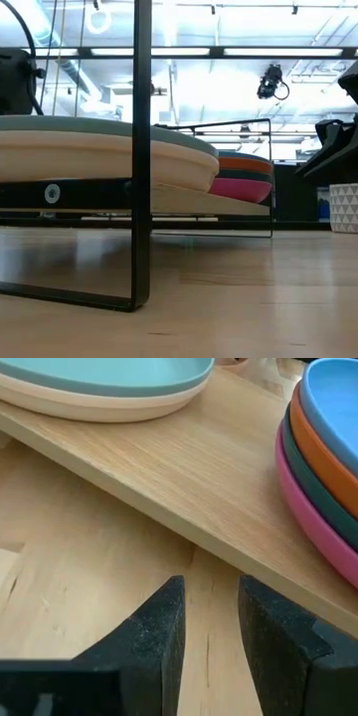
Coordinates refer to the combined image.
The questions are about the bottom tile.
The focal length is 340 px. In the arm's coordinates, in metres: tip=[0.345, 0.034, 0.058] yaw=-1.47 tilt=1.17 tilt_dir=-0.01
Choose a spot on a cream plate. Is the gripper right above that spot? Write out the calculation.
Cream plate: at (75, 404)
Going straight down, the gripper lands at: (165, 674)
Error right in the picture ≈ -0.070 m
Error up in the picture ≈ 0.112 m
Picture right, in the arm's axes = (cos(yaw), sin(yaw)) = (cos(-1.47), sin(-1.47)) = (0.101, -0.995)
Picture up, in the arm's axes = (-sin(yaw), cos(yaw)) = (0.995, 0.101)
Move = error right * picture right + error up * picture up = -0.070 * (0.101, -0.995) + 0.112 * (0.995, 0.101) = (0.104, 0.081) m
New position = tip + move = (0.345, 0.034) + (0.104, 0.081) = (0.449, 0.115) m
Length of the move = sqrt(0.104^2 + 0.081^2) = 0.132 m
Lined up (within 0.02 m)? 0.132 >= 0.02, so no
